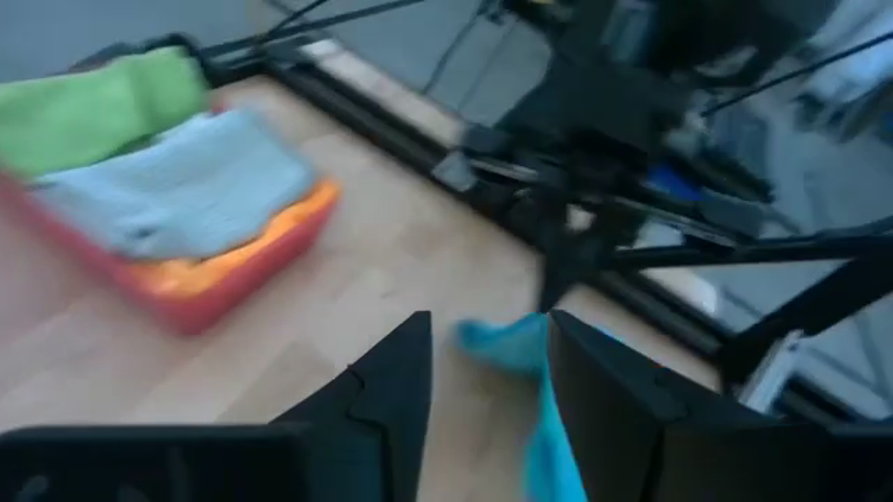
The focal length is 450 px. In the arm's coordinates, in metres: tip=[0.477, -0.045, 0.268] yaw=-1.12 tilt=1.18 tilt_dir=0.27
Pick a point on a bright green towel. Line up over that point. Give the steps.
Bright green towel: at (76, 116)
Going straight down, the gripper lands: below the image
Error right in the image ≈ -0.258 m
Error up in the image ≈ 0.275 m
Image right, in the arm's axes = (cos(yaw), sin(yaw)) = (cos(-1.12), sin(-1.12)) = (0.436, -0.900)
Image up, in the arm's axes = (-sin(yaw), cos(yaw)) = (0.900, 0.436)
Move = error right * image right + error up * image up = -0.258 * (0.436, -0.900) + 0.275 * (0.900, 0.436) = (0.135, 0.352) m
Goal = tip + move = (0.477, -0.045) + (0.135, 0.352) = (0.612, 0.307) m
Distance to move = sqrt(0.135^2 + 0.352^2) = 0.377 m
Already lined up (within 0.02 m)? 0.377 >= 0.02, so no
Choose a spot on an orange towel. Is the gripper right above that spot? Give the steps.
Orange towel: at (182, 278)
Going straight down, the gripper lands: below the image
Error right in the image ≈ -0.123 m
Error up in the image ≈ 0.140 m
Image right, in the arm's axes = (cos(yaw), sin(yaw)) = (cos(-1.12), sin(-1.12)) = (0.436, -0.900)
Image up, in the arm's axes = (-sin(yaw), cos(yaw)) = (0.900, 0.436)
Move = error right * image right + error up * image up = -0.123 * (0.436, -0.900) + 0.140 * (0.900, 0.436) = (0.072, 0.172) m
Goal = tip + move = (0.477, -0.045) + (0.072, 0.172) = (0.549, 0.127) m
Distance to move = sqrt(0.072^2 + 0.172^2) = 0.186 m
Lined up (within 0.02 m)? 0.186 >= 0.02, so no
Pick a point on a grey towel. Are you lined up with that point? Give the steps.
Grey towel: at (184, 197)
Going straight down, the gripper lands: below the image
Error right in the image ≈ -0.155 m
Error up in the image ≈ 0.225 m
Image right, in the arm's axes = (cos(yaw), sin(yaw)) = (cos(-1.12), sin(-1.12)) = (0.436, -0.900)
Image up, in the arm's axes = (-sin(yaw), cos(yaw)) = (0.900, 0.436)
Move = error right * image right + error up * image up = -0.155 * (0.436, -0.900) + 0.225 * (0.900, 0.436) = (0.135, 0.238) m
Goal = tip + move = (0.477, -0.045) + (0.135, 0.238) = (0.612, 0.193) m
Distance to move = sqrt(0.135^2 + 0.238^2) = 0.274 m
Lined up (within 0.02 m)? 0.274 >= 0.02, so no
